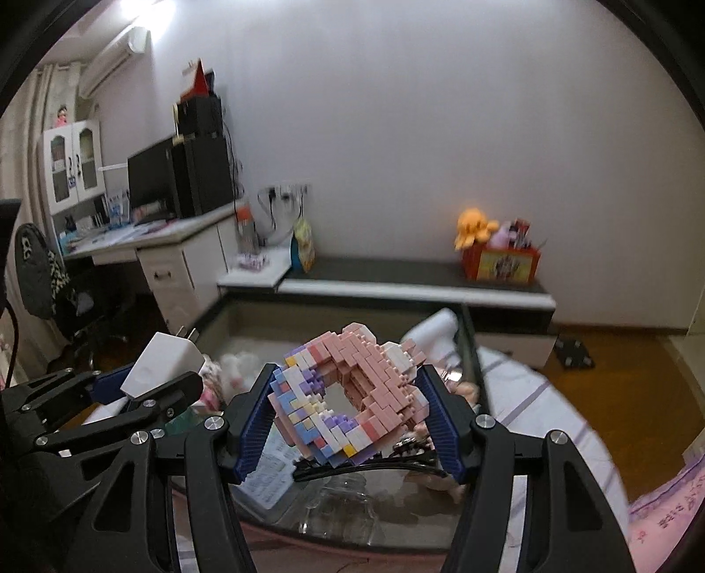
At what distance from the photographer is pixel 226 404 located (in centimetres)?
20.0

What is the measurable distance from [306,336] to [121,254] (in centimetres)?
121.1

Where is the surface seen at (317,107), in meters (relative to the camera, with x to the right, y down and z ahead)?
(-0.129, -0.862, 0.979)

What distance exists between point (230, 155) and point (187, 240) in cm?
54.3

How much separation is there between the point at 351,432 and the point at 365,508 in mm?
112

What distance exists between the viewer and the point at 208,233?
1.019 m

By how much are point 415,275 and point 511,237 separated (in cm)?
45.1

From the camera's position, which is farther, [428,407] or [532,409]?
[532,409]

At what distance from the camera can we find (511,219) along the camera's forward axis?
3.475 ft

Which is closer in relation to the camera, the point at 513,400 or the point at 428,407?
the point at 428,407

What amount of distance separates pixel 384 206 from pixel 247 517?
121.5cm

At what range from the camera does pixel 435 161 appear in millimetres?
1015

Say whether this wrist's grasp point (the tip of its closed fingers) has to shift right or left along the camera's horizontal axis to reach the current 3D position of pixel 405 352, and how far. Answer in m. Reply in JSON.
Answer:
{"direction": "right", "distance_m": 0.024}

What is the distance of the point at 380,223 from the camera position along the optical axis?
1.209 m

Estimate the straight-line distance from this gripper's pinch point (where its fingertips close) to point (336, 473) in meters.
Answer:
0.064

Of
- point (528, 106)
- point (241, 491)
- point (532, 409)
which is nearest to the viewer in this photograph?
point (241, 491)

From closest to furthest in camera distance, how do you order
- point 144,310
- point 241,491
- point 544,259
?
1. point 241,491
2. point 544,259
3. point 144,310

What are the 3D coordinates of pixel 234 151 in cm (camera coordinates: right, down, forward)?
(-57.1, -76.0, 113.9)

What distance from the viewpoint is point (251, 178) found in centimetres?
120.2

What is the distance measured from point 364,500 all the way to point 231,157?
1435 mm

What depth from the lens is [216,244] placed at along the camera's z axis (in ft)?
3.538

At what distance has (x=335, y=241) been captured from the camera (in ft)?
4.269

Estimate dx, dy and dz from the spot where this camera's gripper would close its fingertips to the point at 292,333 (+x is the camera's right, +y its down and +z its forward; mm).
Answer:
(-64, 0, 181)

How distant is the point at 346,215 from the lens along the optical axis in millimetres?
1221

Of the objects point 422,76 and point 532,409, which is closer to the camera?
point 532,409

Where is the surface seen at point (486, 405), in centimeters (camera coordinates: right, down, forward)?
(9.4, 7.0, 15.7)

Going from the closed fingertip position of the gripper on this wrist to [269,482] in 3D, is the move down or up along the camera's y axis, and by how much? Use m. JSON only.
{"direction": "down", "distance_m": 0.073}
